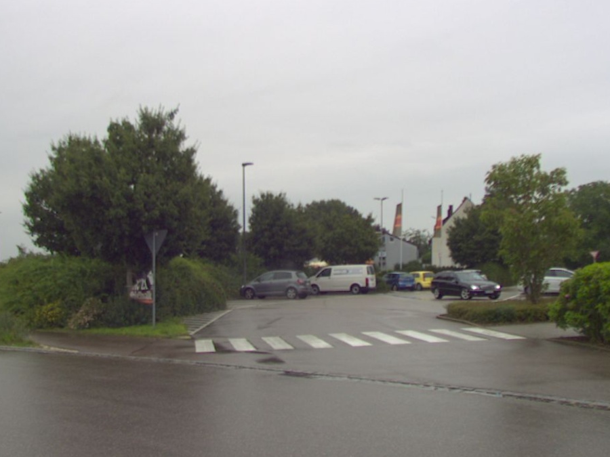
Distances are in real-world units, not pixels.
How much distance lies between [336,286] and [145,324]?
27.6 m

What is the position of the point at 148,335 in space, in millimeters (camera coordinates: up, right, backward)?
(-2680, -4060, -17050)

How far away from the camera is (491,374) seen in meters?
10.1

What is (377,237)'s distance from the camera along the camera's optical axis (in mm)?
53423

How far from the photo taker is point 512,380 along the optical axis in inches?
372

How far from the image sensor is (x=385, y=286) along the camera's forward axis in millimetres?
50146

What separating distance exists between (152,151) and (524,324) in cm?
1138

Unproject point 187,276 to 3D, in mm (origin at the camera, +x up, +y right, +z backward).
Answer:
(-1697, -4293, -24274)

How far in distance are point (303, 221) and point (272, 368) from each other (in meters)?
37.5

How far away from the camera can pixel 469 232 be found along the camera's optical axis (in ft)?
195

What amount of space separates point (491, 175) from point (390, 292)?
31667 millimetres

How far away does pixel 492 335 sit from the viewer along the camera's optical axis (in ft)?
49.5

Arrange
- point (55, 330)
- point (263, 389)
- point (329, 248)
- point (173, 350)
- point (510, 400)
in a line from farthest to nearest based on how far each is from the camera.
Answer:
point (329, 248) → point (55, 330) → point (173, 350) → point (263, 389) → point (510, 400)

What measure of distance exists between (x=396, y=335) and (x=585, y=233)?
625 cm

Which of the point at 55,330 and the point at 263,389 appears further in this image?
the point at 55,330

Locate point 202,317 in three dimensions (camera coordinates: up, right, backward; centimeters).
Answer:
(-298, -355, -2302)

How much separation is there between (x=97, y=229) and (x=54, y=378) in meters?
9.24

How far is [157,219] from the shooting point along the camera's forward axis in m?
18.1

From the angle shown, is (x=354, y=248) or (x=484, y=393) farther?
(x=354, y=248)

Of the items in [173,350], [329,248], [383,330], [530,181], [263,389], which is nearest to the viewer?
[263,389]

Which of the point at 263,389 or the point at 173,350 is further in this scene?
the point at 173,350

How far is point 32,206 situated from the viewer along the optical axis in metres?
23.9

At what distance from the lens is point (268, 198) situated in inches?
1833
